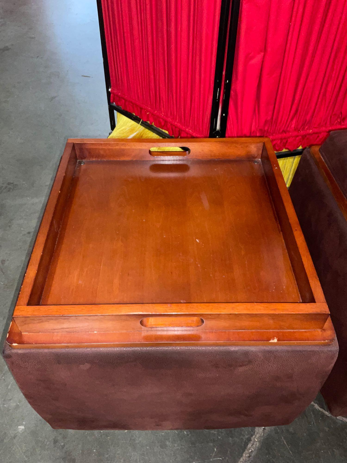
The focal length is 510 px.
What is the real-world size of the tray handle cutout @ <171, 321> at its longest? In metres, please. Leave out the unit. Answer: 0.09
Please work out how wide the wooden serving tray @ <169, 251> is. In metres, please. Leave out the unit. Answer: 0.42
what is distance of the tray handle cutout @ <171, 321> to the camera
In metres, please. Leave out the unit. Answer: 0.71
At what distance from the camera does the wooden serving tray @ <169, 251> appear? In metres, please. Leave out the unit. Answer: 0.80
